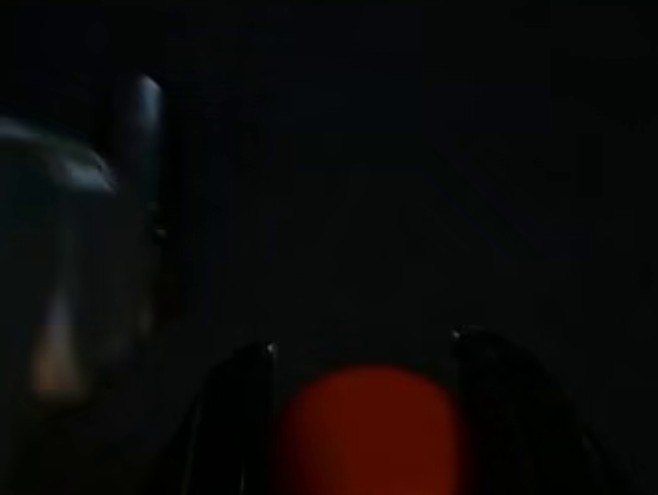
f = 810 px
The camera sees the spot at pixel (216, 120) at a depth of 58.8cm.
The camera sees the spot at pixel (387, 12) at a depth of 59.1cm.
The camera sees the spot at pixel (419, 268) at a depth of 59.7cm.
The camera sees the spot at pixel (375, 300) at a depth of 59.7cm.
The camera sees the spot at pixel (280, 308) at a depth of 59.6cm.
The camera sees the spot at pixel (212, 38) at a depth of 59.5cm.
